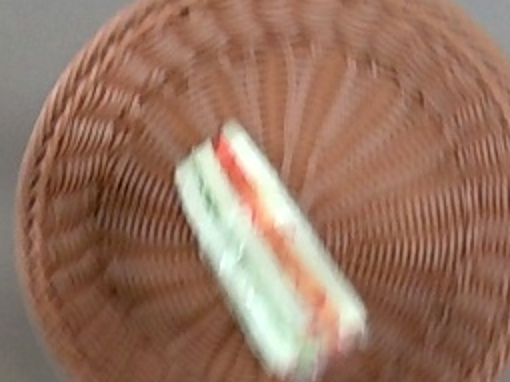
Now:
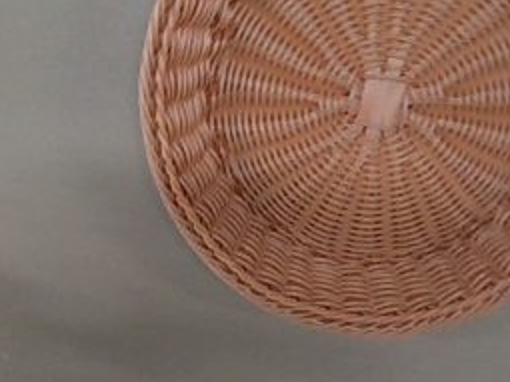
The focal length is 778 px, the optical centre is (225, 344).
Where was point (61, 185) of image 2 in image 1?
out of view
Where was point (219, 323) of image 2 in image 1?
out of view
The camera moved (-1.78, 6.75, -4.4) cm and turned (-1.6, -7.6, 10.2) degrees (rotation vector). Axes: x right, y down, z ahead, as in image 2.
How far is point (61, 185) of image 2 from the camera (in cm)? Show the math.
Same point in image 1: out of view, so can't triangulate
Depth by eye ≈ 55.9 cm
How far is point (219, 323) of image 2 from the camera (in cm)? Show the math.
Same point in image 1: out of view, so can't triangulate
Depth by eye ≈ 58.6 cm
